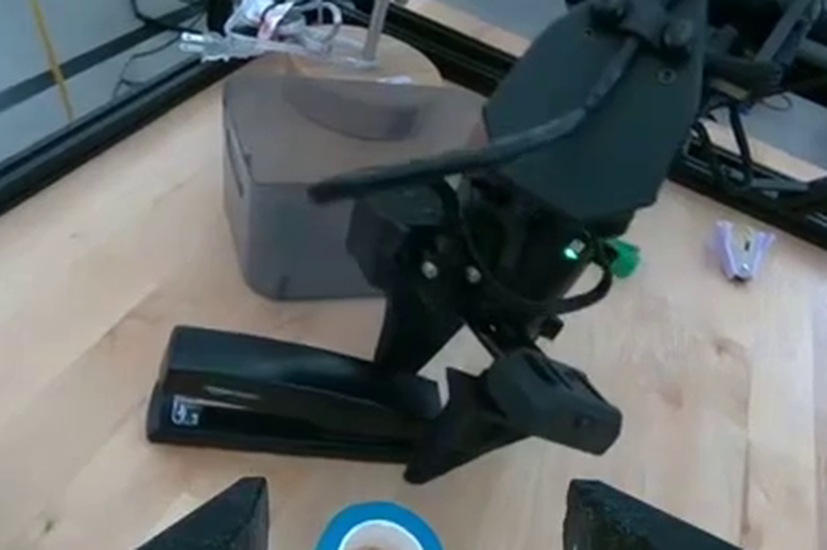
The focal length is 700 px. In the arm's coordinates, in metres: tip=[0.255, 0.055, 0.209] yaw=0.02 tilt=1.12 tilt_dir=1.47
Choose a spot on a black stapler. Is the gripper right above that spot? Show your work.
Black stapler: at (278, 398)
Going straight down, the gripper lands: below the image
Gap right in the image ≈ -0.006 m
Gap up in the image ≈ 0.167 m
Image right, in the arm's axes = (cos(yaw), sin(yaw)) = (cos(0.02), sin(0.02)) = (1.000, 0.020)
Image up, in the arm's axes = (-sin(yaw), cos(yaw)) = (-0.020, 1.000)
Move = gap right * image right + gap up * image up = -0.006 * (1.000, 0.020) + 0.167 * (-0.020, 1.000) = (-0.009, 0.167) m
New position = tip + move = (0.255, 0.055) + (-0.009, 0.167) = (0.246, 0.222) m
Distance to move = sqrt((-0.009)^2 + 0.167^2) = 0.167 m
Lined up (within 0.02 m)? 0.167 >= 0.02, so no
